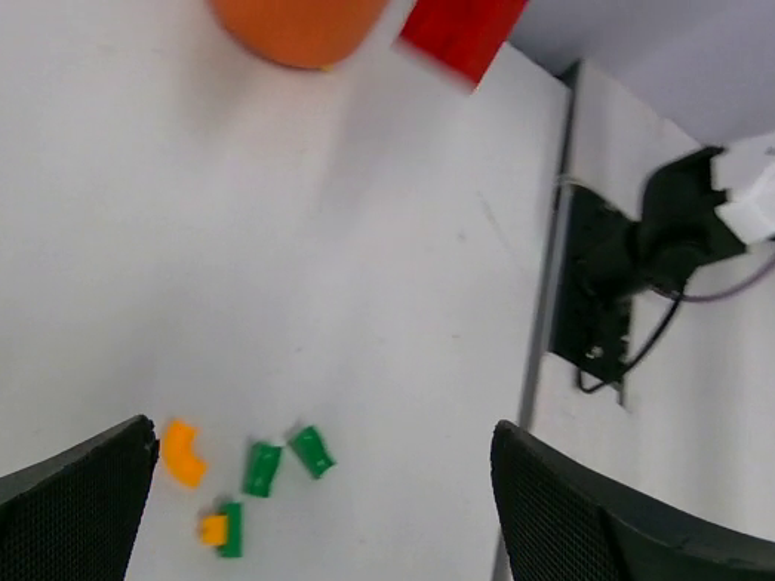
The orange curved lego at pixel (x=185, y=466) would end up on which side, left or right, if the picture were turned through 180°? Answer in JSON.

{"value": "right"}

Compared with the green lego at pixel (x=307, y=443), which side edge of the frame is the orange curved lego at pixel (x=185, y=466) farther from, right or left? Answer in JSON.

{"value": "right"}

